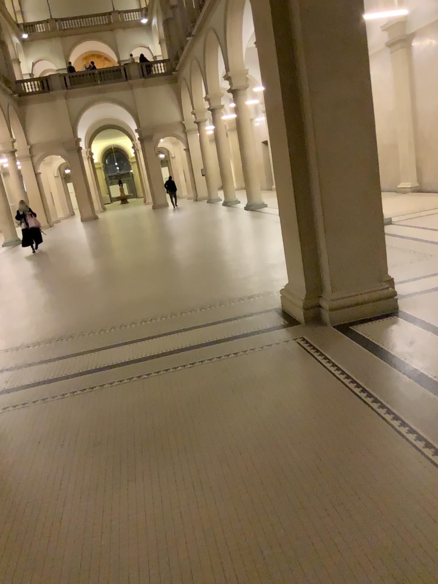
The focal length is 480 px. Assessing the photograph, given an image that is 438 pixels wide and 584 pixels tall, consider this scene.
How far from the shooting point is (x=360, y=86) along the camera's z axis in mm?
4375

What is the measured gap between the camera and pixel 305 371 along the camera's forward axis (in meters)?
3.73

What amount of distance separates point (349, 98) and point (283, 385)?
2.61 m

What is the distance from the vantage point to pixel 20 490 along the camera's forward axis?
111 inches

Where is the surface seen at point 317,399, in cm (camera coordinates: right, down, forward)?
(67, 77, 328)

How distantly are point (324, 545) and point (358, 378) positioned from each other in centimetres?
157

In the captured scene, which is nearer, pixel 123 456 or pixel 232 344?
pixel 123 456

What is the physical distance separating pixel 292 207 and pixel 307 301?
0.93m

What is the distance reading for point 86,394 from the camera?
4.01m

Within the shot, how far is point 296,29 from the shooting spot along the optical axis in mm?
4117

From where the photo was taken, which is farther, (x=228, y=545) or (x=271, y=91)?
(x=271, y=91)

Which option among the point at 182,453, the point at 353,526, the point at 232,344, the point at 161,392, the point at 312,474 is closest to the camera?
the point at 353,526

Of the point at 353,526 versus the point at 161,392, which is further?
the point at 161,392

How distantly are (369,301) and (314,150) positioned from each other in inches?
59.9

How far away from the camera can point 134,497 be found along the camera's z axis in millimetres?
2572

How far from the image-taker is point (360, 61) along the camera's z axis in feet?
14.1

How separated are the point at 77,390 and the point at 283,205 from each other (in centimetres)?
255

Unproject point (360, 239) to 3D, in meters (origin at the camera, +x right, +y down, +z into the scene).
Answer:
(1.35, -0.44, 4.60)

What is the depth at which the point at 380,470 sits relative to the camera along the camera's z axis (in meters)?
2.44

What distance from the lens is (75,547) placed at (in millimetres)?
2281

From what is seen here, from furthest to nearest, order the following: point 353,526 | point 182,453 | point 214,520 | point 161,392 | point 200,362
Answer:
point 200,362 > point 161,392 > point 182,453 > point 214,520 > point 353,526

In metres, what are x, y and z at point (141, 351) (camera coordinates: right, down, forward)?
(-0.75, 0.65, 4.76)

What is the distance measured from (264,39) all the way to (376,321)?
2.78 metres
